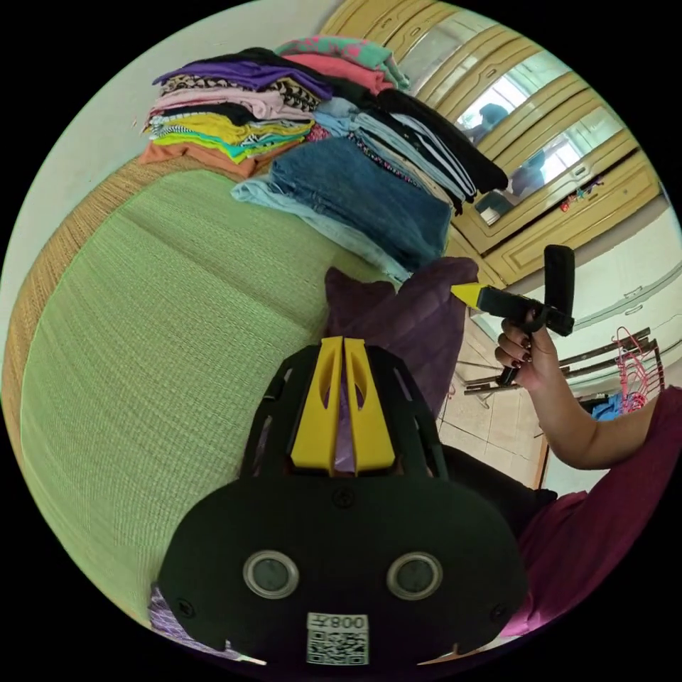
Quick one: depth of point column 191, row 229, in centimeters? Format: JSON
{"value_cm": 37.0}
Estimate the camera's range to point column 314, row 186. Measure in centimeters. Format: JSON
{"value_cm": 39.4}
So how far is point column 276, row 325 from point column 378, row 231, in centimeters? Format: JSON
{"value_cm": 32.5}
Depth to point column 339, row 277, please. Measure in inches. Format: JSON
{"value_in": 18.6}
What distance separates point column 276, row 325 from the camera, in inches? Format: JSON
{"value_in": 16.2}
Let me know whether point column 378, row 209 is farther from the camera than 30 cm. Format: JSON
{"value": true}
